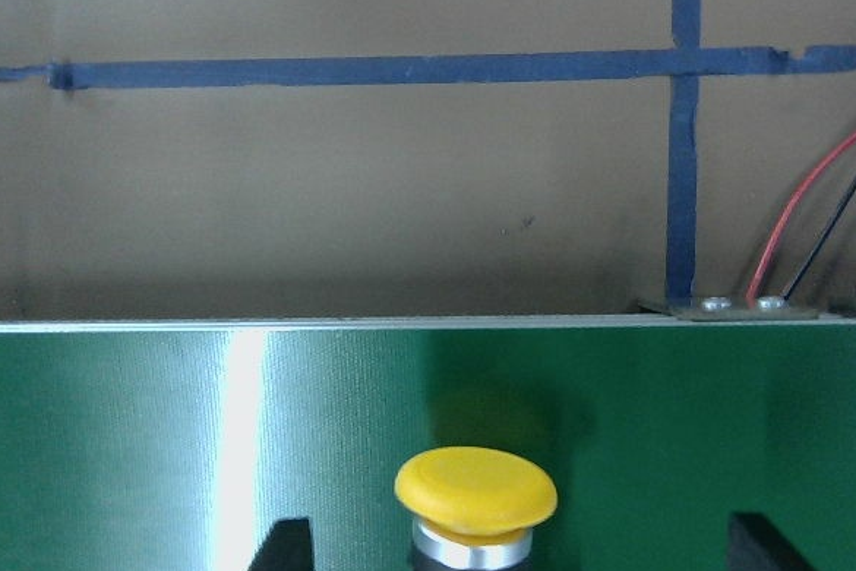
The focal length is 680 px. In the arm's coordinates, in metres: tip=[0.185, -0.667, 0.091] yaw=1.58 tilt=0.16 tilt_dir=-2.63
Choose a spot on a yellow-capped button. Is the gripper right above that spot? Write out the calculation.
Yellow-capped button: at (470, 491)
Spot straight below the gripper: (515, 527)
Offset right in the picture ≈ -0.011 m
Offset up in the picture ≈ 0.008 m
Picture right, in the arm's axes = (cos(yaw), sin(yaw)) = (cos(1.58), sin(1.58)) = (-0.009, 1.000)
Picture up, in the arm's axes = (-sin(yaw), cos(yaw)) = (-1.000, -0.009)
Move = offset right × picture right + offset up × picture up = -0.011 × (-0.009, 1.000) + 0.008 × (-1.000, -0.009) = (-0.008, -0.011) m
Goal = tip + move = (0.185, -0.667) + (-0.008, -0.011) = (0.177, -0.678) m
Distance to move = √((-0.008)² + (-0.011)²) = 0.014 m
Lined up (within 0.02 m)? 0.014 < 0.02, so yes
